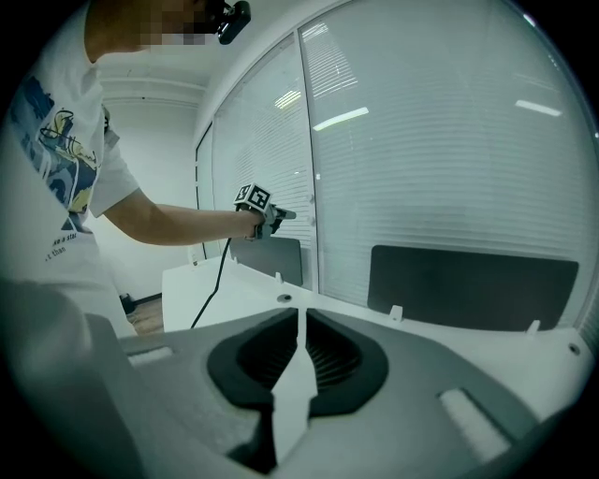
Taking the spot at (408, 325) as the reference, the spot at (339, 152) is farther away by 11.8 cm.
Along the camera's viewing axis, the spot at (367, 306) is 48.4 cm out.
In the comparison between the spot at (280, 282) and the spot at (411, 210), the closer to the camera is the spot at (411, 210).
